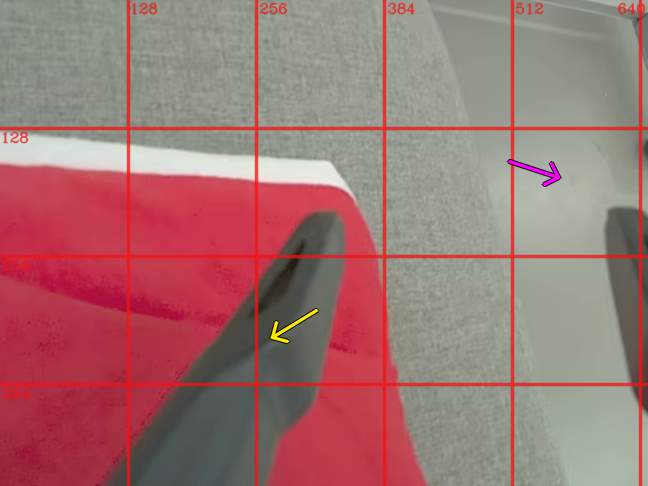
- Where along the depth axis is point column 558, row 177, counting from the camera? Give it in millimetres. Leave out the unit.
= 755
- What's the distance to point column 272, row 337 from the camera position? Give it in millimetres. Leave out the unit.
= 86
